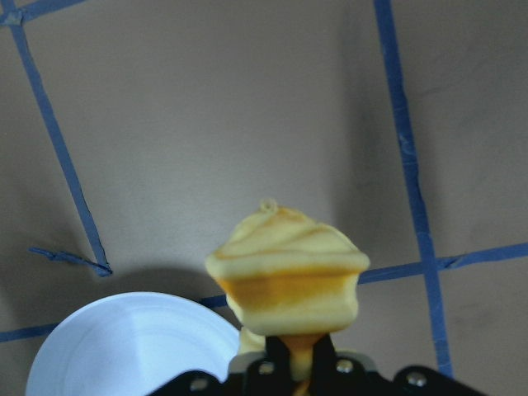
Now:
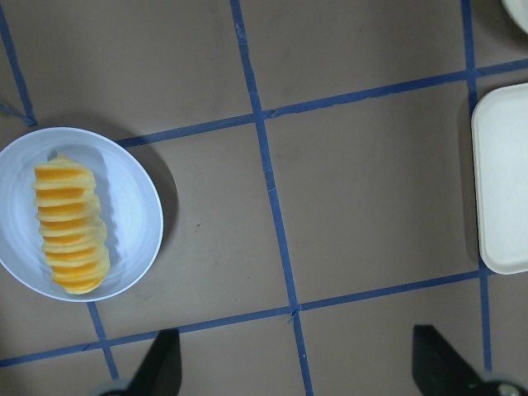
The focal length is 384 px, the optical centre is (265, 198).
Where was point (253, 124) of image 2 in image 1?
[421, 276]
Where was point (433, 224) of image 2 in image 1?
out of view
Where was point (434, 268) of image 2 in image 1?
out of view
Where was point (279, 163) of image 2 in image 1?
[458, 331]
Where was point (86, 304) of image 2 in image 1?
out of view
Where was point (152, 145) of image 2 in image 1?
hidden
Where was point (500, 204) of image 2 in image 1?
out of view
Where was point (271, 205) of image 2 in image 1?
hidden
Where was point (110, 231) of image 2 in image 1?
out of view
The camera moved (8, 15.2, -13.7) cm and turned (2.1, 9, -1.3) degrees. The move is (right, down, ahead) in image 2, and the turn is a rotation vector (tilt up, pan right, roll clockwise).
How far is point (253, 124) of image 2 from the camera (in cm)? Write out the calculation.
In image 1: (421, 276)
Lens distortion: small
Without the rotation = (421, 276) rotated by (-2.1, -9, 1.3) degrees = (354, 289)
Shift in y = 289 - 124 = 165 px
Pixels from centre = 289 - 198 = 91 px
Depth = (focal length * move down - pixels from centre * move ahead) / shift = (384 * 15.2 - 91 * (-13.7)) / 165 = (5836.8 - (-1246.7)) / 165 = 7083.5 / 165 = 42.9 cm
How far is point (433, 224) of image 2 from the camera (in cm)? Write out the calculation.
In image 1: out of view, so can't triangulate
Depth by eye: about 45.6 cm
